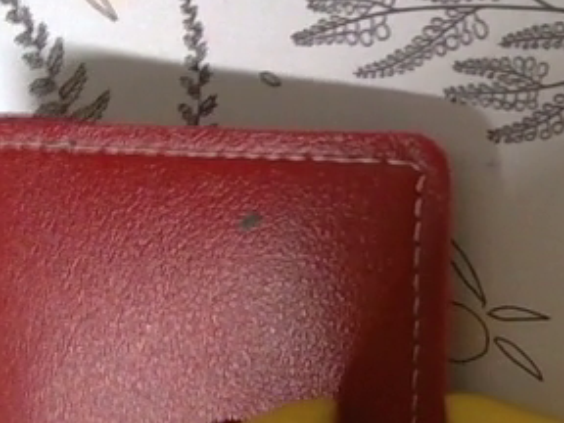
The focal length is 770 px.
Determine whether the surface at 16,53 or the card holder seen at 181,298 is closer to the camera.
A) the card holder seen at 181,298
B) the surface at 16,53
A

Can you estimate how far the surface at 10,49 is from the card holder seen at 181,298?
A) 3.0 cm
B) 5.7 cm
B

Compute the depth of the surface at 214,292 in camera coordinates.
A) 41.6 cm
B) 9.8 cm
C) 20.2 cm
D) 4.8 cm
B

